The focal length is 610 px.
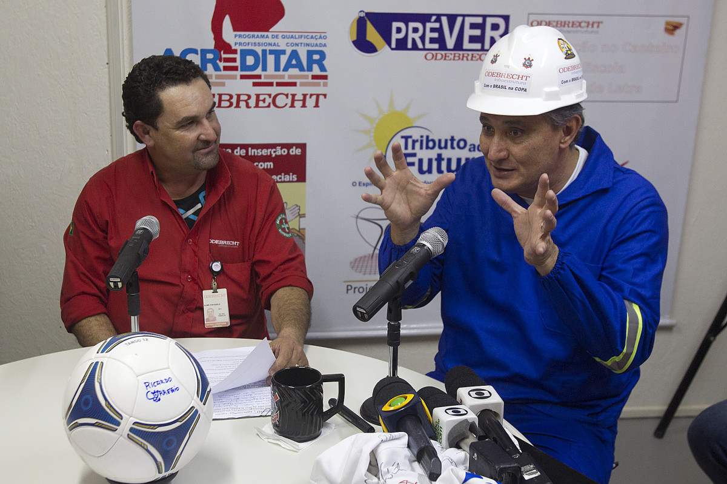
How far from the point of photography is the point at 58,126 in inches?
98.4

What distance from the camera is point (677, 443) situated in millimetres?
2877

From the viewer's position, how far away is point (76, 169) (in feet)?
8.34

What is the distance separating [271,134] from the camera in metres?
2.57

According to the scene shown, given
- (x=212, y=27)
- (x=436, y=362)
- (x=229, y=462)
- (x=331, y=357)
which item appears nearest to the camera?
(x=229, y=462)

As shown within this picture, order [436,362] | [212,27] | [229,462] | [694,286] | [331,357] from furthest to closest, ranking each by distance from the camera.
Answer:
[694,286], [212,27], [436,362], [331,357], [229,462]

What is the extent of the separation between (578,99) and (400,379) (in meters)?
0.93

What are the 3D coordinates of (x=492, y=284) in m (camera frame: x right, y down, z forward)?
(0.37, 0.12, 1.76)

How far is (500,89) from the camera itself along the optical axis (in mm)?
1620

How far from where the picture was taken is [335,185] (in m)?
2.66

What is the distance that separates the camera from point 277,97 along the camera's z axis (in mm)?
2535

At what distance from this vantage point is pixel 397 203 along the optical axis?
1669 mm

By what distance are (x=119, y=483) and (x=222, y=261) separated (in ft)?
3.59

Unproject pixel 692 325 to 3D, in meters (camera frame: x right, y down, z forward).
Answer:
(1.64, 0.42, 3.02)

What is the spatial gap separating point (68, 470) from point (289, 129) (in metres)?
1.74

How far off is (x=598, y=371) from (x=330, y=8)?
5.67 feet

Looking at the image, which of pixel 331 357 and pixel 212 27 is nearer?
pixel 331 357

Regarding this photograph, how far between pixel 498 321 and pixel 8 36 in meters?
2.17

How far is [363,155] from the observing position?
8.70ft

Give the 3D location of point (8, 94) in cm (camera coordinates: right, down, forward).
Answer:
(-143, -59, 245)

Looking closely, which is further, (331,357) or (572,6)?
(572,6)

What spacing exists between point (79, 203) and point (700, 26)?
266 cm

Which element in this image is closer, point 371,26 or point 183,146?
point 183,146
